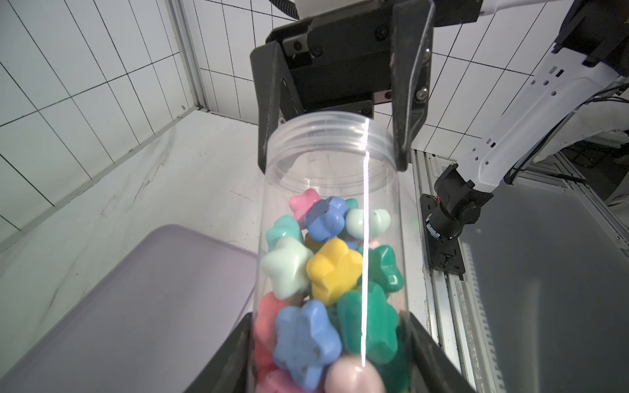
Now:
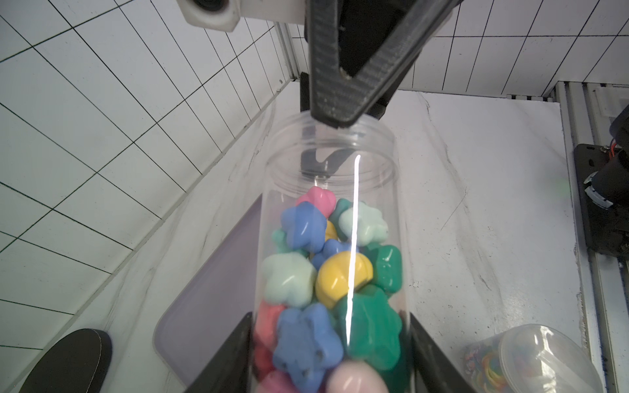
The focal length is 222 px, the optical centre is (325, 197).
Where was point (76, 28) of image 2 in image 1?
out of view
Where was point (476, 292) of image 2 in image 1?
hidden
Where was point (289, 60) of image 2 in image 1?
[195, 88]
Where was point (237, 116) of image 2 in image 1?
[120, 138]
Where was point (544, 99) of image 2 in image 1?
hidden
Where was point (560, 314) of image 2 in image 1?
hidden
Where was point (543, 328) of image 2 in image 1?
hidden
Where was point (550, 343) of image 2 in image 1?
hidden
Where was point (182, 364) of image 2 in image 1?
out of view
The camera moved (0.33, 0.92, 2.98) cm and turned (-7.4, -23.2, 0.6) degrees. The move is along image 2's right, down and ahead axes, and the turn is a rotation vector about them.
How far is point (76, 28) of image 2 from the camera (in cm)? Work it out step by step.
In image 1: out of view, so can't triangulate
Estimated depth ~ 33.0 cm
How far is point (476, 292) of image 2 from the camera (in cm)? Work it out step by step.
In image 1: hidden, so can't triangulate
Estimated depth ~ 29.5 cm
